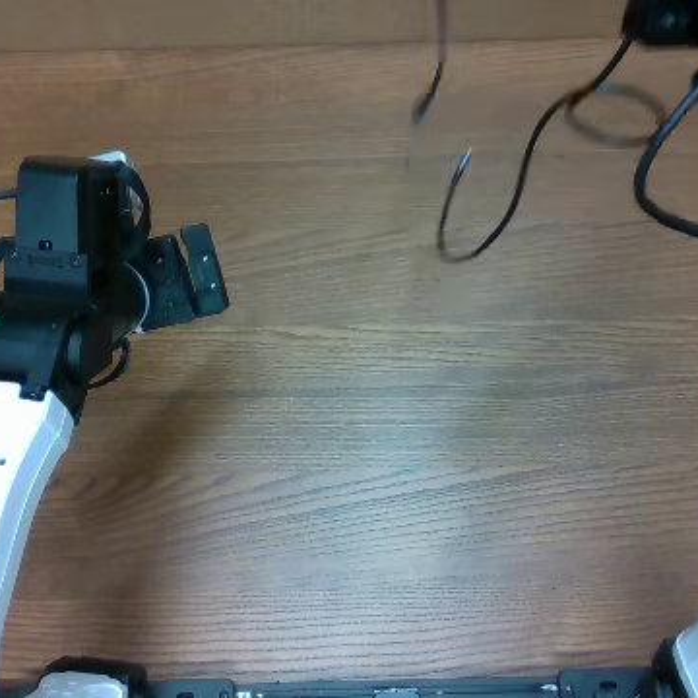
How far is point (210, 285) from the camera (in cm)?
66.2
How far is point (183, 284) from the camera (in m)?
0.643
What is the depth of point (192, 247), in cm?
66.3
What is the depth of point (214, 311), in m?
0.666
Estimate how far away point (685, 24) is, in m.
0.476
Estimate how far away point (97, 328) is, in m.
0.504
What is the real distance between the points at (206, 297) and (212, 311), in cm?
1.1
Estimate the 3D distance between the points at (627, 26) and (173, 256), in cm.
33.7
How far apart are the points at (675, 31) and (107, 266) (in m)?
0.377
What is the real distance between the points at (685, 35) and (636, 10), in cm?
3.0
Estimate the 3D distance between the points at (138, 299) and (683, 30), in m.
0.377
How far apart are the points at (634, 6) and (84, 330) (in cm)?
34.9
